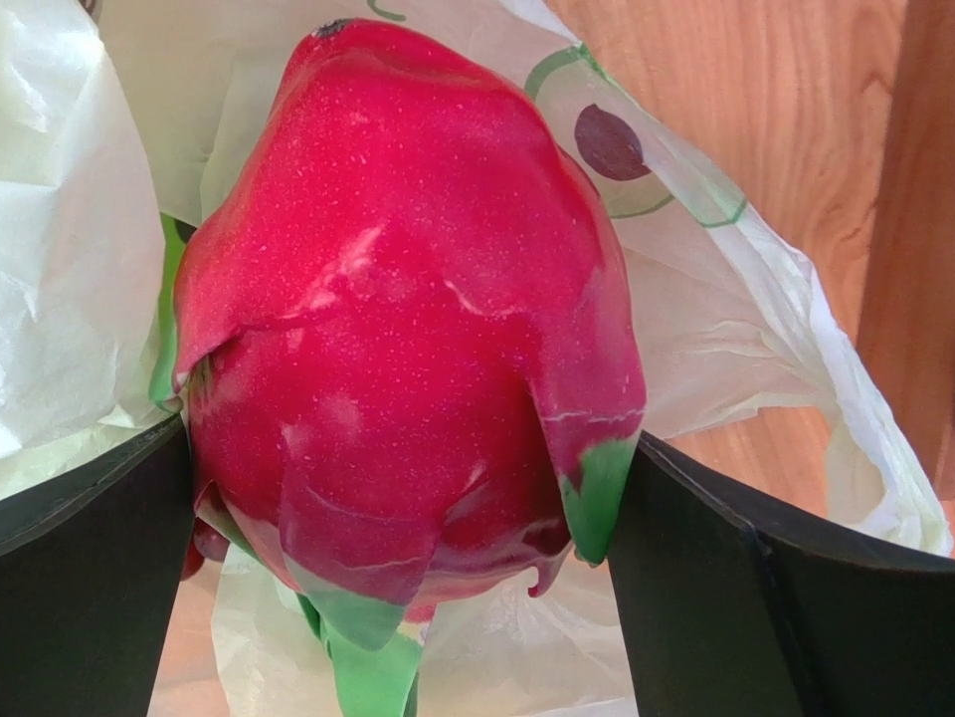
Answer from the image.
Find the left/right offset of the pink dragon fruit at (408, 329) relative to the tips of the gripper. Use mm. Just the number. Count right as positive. 3
